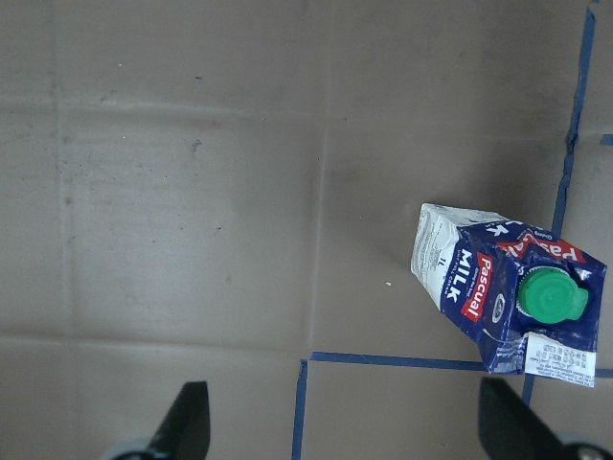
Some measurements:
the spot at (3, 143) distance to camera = 0.418 m
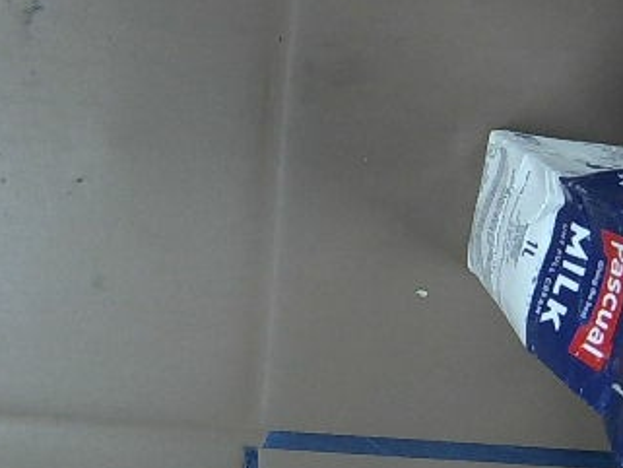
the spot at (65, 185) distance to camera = 0.427 m
